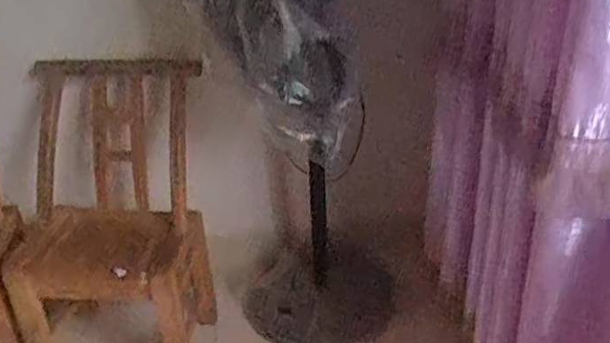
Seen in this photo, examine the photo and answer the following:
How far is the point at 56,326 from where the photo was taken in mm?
1732

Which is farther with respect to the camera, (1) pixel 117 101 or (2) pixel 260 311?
(2) pixel 260 311

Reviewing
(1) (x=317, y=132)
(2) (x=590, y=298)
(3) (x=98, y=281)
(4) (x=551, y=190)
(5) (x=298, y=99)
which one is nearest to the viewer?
(4) (x=551, y=190)

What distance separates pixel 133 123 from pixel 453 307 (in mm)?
973

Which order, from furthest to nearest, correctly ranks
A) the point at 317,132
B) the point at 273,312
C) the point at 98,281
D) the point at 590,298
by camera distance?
the point at 273,312 → the point at 98,281 → the point at 317,132 → the point at 590,298

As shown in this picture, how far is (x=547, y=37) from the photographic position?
71.5cm

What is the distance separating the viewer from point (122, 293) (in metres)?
1.697

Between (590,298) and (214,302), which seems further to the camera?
(214,302)

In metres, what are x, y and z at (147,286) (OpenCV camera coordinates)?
(-0.406, 0.297, 1.640)

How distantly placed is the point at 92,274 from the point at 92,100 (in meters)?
0.452

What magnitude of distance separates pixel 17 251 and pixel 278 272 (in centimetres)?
69.4

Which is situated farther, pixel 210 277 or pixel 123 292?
pixel 210 277

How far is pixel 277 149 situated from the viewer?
71.08 inches

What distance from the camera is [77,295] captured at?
1694 millimetres

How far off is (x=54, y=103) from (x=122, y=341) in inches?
26.76

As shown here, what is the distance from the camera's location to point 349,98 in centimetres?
130.3

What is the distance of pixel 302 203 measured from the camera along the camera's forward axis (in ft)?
6.675

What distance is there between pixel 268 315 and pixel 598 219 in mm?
1120

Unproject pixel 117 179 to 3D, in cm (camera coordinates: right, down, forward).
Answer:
(-52.0, 2.2, 178.4)

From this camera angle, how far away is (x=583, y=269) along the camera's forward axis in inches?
42.57

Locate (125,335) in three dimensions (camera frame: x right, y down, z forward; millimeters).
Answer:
(-499, 457, 1772)

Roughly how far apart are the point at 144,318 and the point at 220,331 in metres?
0.241

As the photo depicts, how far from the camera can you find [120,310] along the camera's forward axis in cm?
173.3
